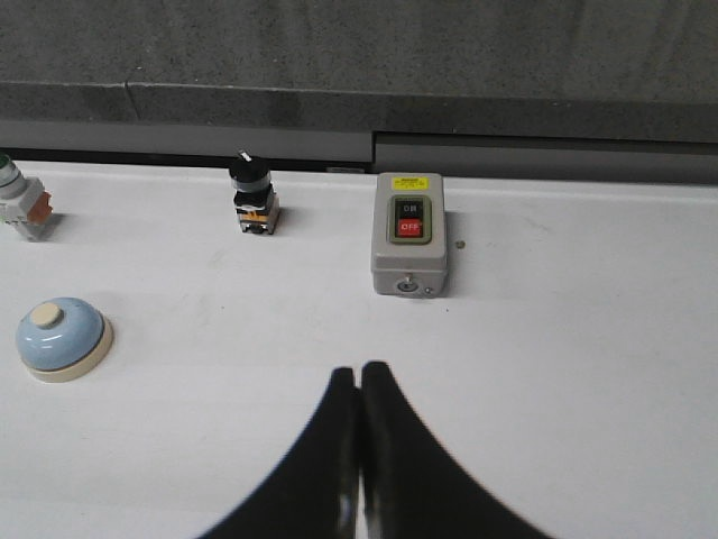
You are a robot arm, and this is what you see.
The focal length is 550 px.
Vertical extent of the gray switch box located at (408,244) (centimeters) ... 5.3
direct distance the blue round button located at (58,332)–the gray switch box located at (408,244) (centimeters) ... 26.0
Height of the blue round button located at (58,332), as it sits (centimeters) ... 4.2
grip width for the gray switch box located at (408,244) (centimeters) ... 5.6
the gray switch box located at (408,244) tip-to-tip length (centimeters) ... 10.7
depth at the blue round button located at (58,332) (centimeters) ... 39.4
